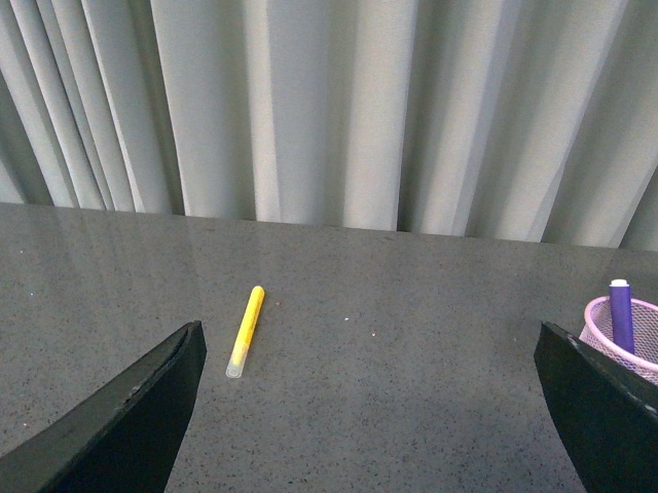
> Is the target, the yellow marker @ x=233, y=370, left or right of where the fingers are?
left
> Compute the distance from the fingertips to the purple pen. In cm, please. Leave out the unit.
36.7
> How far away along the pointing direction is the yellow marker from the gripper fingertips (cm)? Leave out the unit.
21.7
